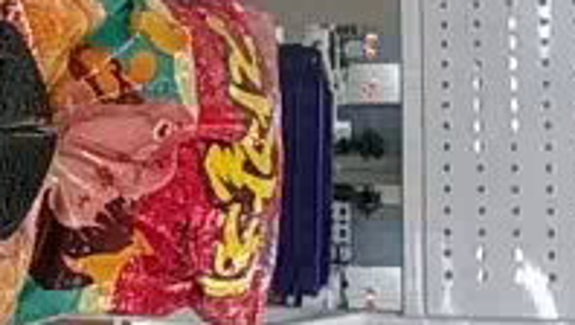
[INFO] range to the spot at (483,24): 49.2 cm
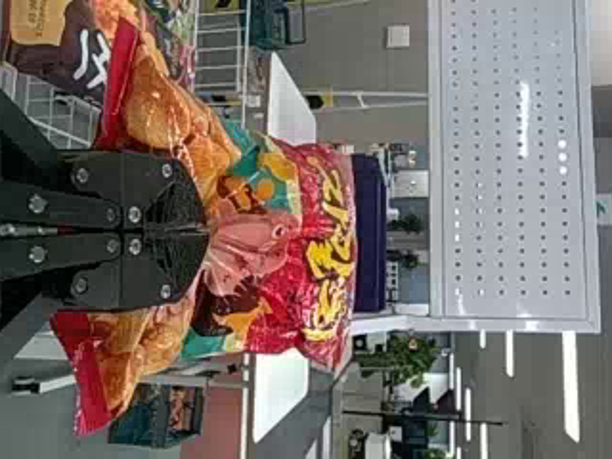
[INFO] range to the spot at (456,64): 50.9 cm
